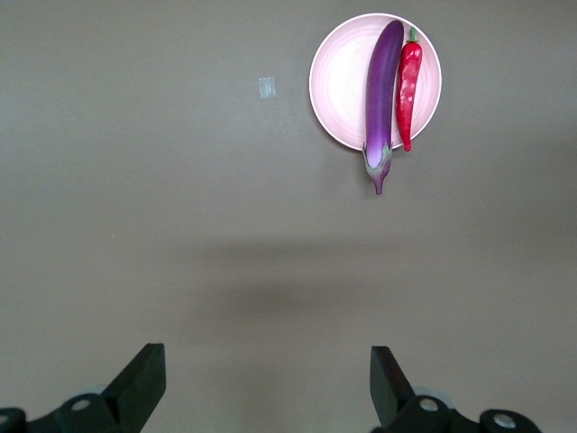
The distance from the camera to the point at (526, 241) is 57.8 centimetres.
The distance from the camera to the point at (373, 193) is 56.8 centimetres.
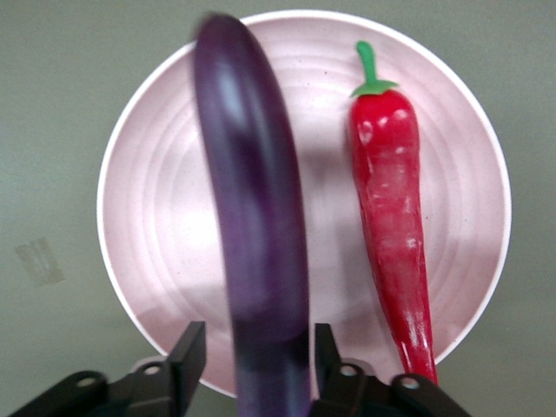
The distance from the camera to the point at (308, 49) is 15.6 centimetres.
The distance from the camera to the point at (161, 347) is 17.7 centimetres.
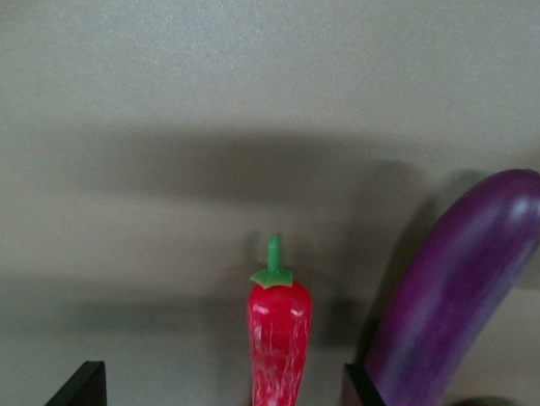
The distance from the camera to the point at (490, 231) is 15.6 centimetres.
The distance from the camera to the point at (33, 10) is 15.7 centimetres.
